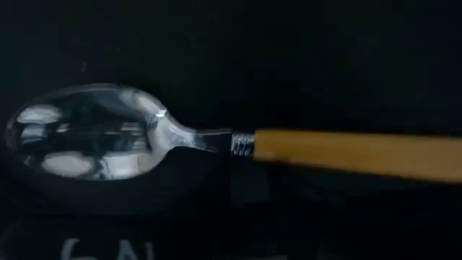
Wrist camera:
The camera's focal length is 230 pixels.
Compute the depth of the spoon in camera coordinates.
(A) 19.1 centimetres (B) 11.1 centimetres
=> B
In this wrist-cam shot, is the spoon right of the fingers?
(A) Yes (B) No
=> B
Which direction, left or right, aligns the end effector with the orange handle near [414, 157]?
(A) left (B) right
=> B
